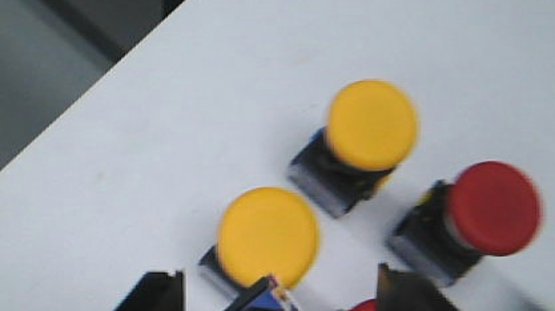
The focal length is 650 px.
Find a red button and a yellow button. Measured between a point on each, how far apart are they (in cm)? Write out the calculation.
Red button: pixel (494, 201), depth ≈ 25.4 cm
Yellow button: pixel (373, 121), depth ≈ 25.6 cm
Gap in the image plane ≈ 5.6 cm
Depth gap = 25.6 - 25.4 = 0.2 cm
Total distance = √(gap in the image plane² + depth gap²) = √(5.6² + 0.2²) = 5.6 cm
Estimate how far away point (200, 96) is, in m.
0.329
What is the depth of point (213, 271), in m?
0.280
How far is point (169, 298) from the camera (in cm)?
11.6
